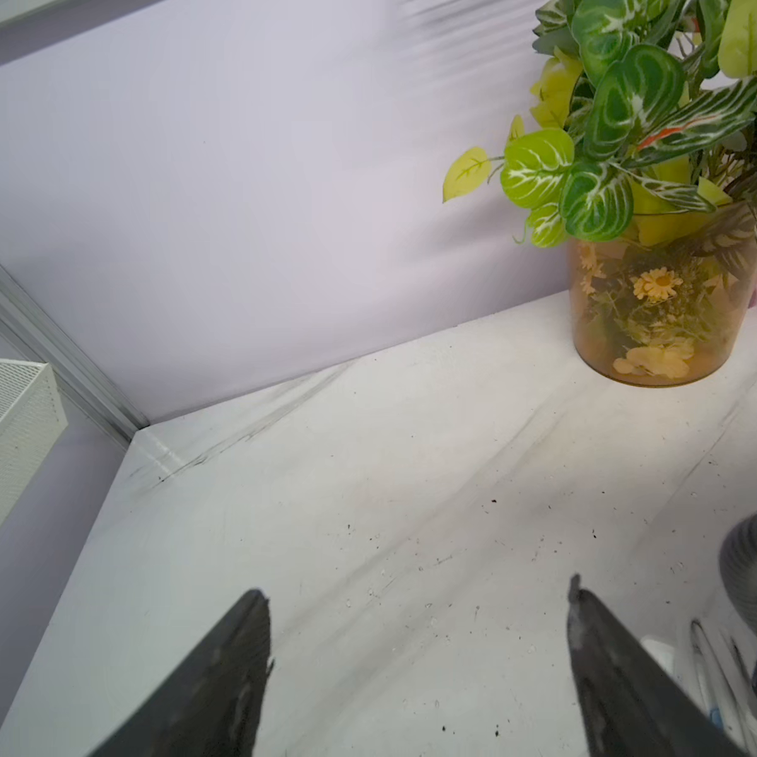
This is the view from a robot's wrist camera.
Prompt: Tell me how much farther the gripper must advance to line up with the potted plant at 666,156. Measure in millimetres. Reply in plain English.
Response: Projected onto the approach axis, the distance from the fingertips to the potted plant at 666,156 comes to 163 millimetres.

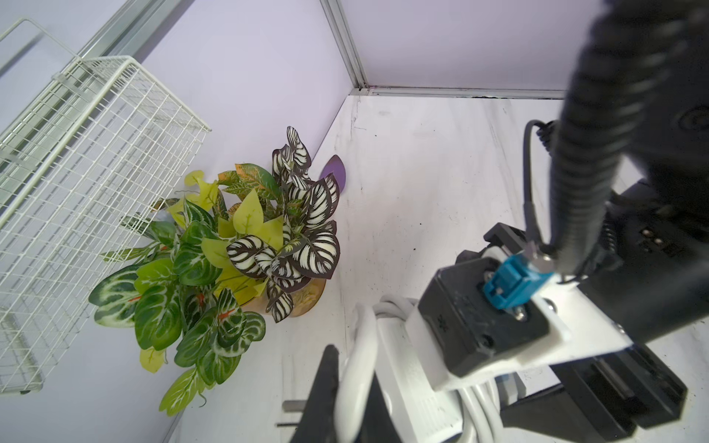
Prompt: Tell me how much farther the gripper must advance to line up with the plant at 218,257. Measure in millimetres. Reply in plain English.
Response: Projected onto the approach axis, the distance from the fingertips to the plant at 218,257 comes to 163 millimetres.

